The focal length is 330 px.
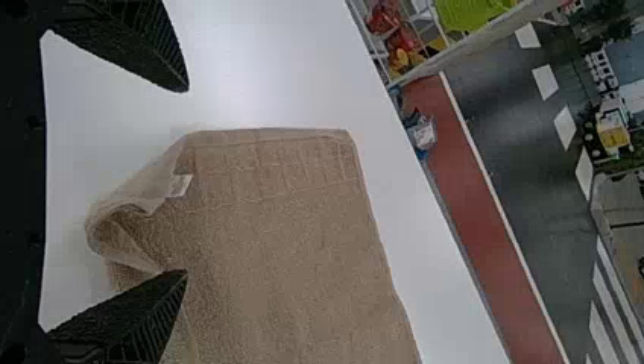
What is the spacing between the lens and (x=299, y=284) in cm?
31.9

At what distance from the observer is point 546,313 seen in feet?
9.240

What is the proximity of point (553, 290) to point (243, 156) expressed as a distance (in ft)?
12.489

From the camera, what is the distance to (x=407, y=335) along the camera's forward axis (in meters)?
0.392

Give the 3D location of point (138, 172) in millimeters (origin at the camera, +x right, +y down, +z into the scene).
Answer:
(-145, -7, 259)

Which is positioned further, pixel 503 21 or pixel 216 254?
pixel 503 21

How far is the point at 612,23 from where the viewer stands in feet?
32.782

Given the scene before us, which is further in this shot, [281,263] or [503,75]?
[503,75]

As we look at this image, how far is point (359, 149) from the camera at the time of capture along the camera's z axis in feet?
1.456

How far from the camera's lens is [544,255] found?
10.697 ft

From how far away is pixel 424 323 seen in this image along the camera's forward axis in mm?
434

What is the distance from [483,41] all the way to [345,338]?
2330 millimetres

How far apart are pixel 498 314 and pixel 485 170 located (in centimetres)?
117.9

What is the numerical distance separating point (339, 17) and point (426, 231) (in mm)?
349

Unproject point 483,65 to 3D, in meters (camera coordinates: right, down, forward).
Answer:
(1.834, -1.305, 3.709)

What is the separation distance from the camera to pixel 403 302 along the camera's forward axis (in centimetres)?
41.9

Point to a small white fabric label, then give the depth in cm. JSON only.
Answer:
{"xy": [178, 187], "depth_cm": 26.9}

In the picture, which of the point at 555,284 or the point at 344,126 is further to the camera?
the point at 555,284
